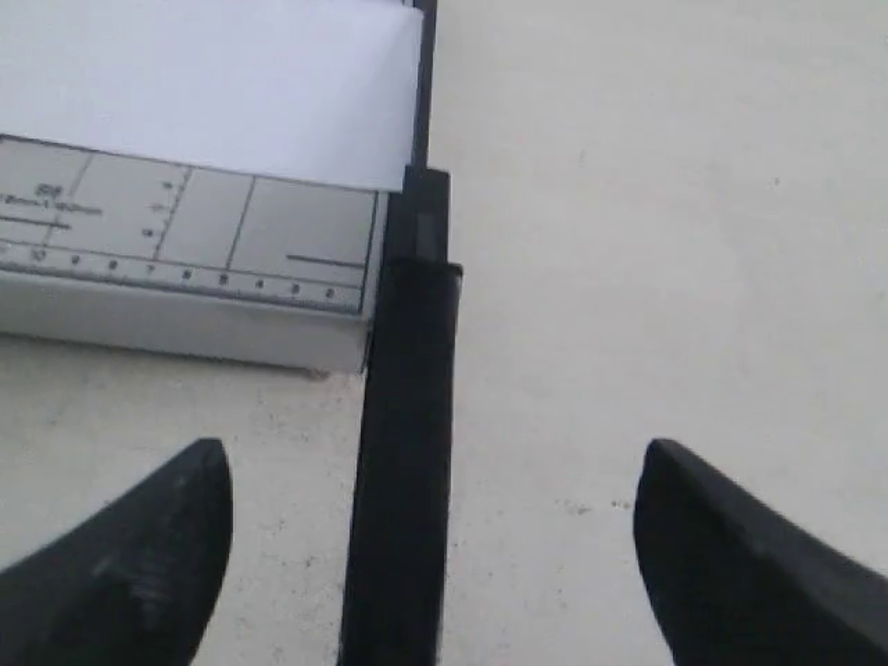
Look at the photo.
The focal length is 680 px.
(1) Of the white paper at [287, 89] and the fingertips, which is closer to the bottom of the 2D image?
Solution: The fingertips are nearer the bottom of the 2D image than the white paper at [287, 89].
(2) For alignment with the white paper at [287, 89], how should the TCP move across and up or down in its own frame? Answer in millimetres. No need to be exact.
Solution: You'd move 54 millimeters to the left and 58 millimeters up.
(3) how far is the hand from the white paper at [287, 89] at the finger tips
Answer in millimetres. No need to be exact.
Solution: Roughly 181 millimeters.
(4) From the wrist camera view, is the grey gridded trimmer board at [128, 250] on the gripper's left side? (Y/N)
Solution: Y
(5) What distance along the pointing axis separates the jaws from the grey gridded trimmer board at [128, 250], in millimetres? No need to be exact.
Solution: Roughly 91 millimeters ahead of the tips.
